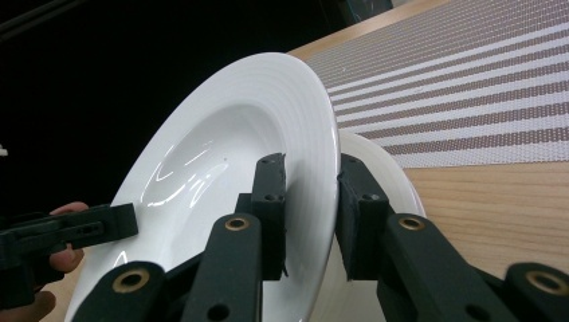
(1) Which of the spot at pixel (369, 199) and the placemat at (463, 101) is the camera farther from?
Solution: the placemat at (463, 101)
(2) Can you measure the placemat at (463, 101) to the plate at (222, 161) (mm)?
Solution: 186 millimeters
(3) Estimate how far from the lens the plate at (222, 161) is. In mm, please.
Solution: 209 millimeters
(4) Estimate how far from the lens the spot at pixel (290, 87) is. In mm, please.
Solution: 141 millimeters
